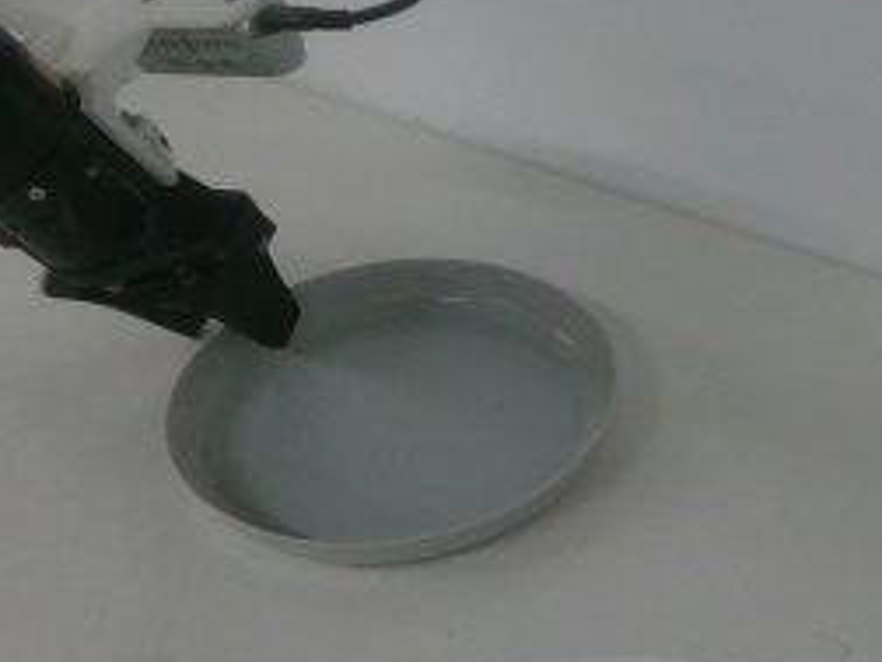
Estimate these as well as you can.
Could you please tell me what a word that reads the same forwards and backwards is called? It is called a palindrome.
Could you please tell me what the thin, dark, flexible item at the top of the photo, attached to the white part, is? It is a cable.
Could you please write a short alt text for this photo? A black and white robotic arm reaches over the rim of a shallow, round container on a pale surface.
Can you tell whether the grey-blue bowl near (x=393, y=411) is broader than 9.9 cm? Write 1 for yes and 0 for no. 1
How far away does the grey-blue bowl near (x=393, y=411) sit from the point where this was shot? around 66 cm
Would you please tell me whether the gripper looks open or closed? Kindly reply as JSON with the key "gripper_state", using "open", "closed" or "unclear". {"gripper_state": "unclear"}
